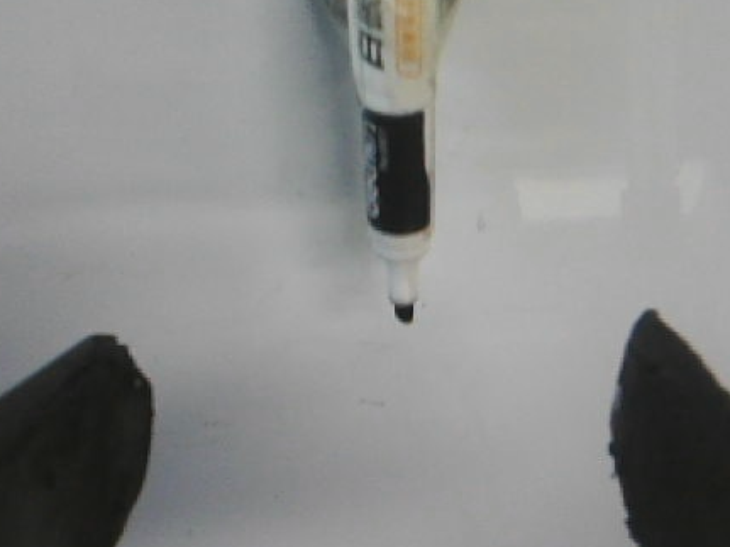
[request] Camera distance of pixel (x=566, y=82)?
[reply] Pixel (x=566, y=82) sits 0.186 metres from the camera.
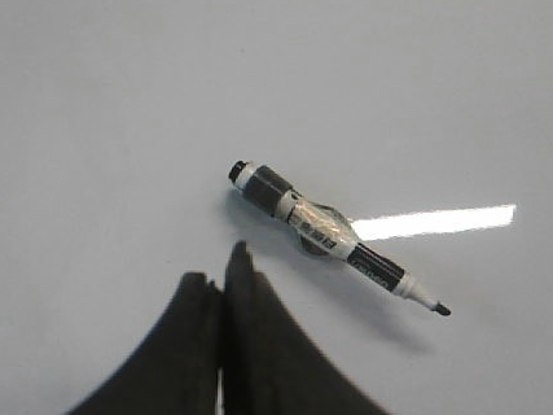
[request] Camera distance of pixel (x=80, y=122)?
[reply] Pixel (x=80, y=122) sits 0.378 metres from the camera.
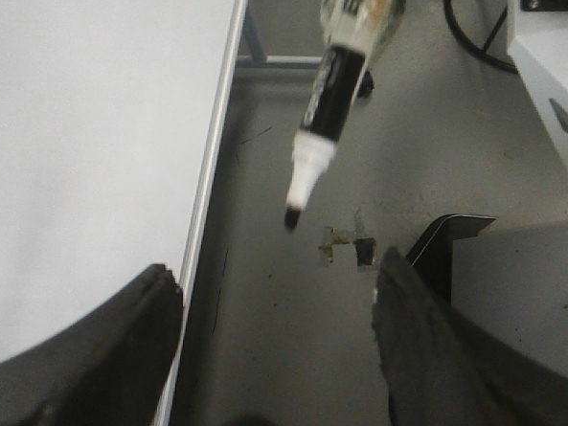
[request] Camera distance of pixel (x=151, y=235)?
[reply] Pixel (x=151, y=235) sits 0.433 metres from the camera.
